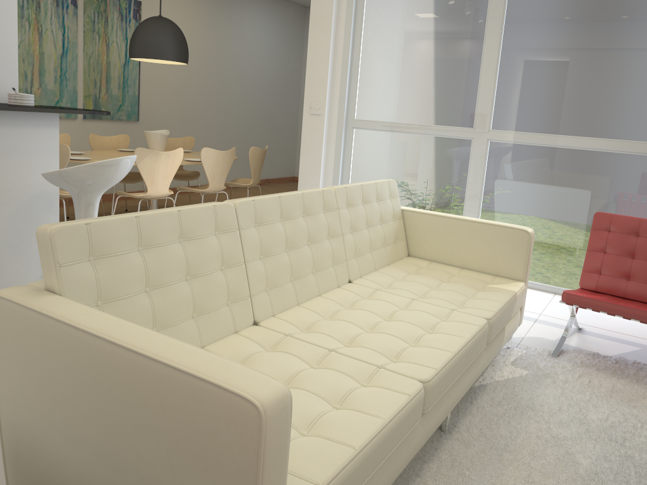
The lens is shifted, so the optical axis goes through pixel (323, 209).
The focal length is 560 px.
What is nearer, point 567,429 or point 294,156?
point 567,429

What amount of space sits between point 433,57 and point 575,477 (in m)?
3.64

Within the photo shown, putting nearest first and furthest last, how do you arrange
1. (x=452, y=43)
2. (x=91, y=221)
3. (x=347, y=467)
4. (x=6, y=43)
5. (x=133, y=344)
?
1. (x=133, y=344)
2. (x=347, y=467)
3. (x=91, y=221)
4. (x=6, y=43)
5. (x=452, y=43)

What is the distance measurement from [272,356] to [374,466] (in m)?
0.56

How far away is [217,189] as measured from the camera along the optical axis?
5.63 metres

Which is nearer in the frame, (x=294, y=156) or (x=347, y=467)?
(x=347, y=467)

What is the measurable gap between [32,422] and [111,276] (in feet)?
1.43

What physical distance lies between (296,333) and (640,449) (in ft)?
5.05

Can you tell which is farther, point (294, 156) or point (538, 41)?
point (294, 156)

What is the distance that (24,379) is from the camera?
4.90ft

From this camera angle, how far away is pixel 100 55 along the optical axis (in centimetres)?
669

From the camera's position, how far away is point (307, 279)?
257 centimetres

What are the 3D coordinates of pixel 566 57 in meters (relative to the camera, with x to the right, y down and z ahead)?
(1.89, -1.18, 4.35)

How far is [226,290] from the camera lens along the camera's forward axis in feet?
6.92

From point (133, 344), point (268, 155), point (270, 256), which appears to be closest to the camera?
point (133, 344)

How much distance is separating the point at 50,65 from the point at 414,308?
17.6 ft

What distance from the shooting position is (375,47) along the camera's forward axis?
5174 millimetres

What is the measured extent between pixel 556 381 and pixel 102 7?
20.5 feet

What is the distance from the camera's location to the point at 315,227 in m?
2.68

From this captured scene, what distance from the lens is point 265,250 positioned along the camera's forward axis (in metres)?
2.34

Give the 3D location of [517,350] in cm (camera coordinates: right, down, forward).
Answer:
(114, 83, 330)

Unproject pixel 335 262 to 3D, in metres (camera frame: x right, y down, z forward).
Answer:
(0.06, 0.27, 2.81)

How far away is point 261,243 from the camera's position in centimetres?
232
